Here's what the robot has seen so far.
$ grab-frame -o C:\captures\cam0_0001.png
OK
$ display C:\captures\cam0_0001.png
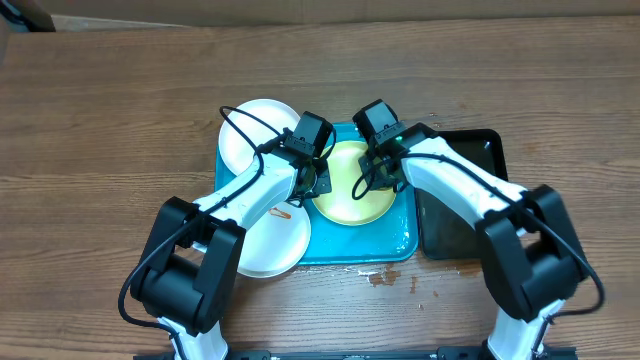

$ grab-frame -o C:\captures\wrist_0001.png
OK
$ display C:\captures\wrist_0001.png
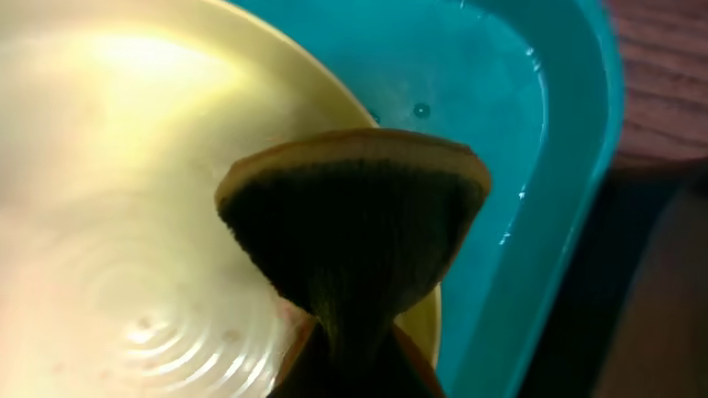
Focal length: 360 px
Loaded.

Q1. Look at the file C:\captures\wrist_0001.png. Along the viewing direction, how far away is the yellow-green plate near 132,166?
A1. ~4.3 in

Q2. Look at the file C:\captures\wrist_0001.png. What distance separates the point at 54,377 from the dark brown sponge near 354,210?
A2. ~4.6 in

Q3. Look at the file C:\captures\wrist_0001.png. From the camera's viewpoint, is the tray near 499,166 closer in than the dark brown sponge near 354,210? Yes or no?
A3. no

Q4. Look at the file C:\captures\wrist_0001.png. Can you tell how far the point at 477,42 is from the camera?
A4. ~4.6 in

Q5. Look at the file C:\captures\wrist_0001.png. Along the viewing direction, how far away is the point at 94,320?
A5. ~4.5 in

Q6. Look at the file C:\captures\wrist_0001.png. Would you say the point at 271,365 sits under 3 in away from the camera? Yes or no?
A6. no

